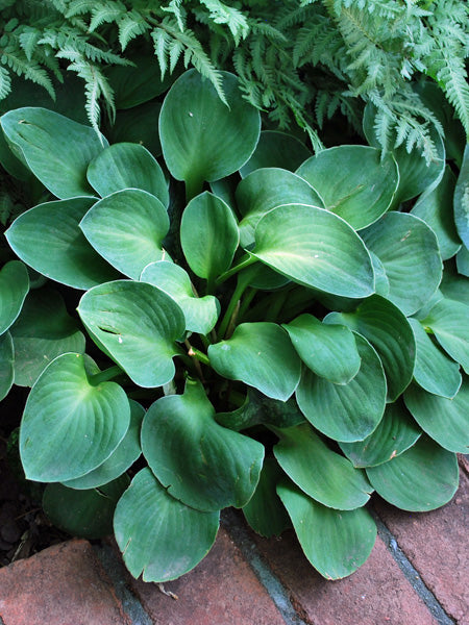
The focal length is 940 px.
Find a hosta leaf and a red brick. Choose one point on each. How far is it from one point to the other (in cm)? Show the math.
Hosta leaf: pixel (71, 421), depth ≈ 70.6 cm
Red brick: pixel (212, 593), depth ≈ 75.0 cm
Gap in the image plane ≈ 17.7 cm
Depth gap = 75.0 - 70.6 = 4.4 cm
Straight-line distance = √(gap in the image plane² + depth gap²) = √(17.7² + 4.4²) = 18.2 cm
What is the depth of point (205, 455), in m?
0.733
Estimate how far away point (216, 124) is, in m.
0.807
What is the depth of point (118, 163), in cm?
78.1
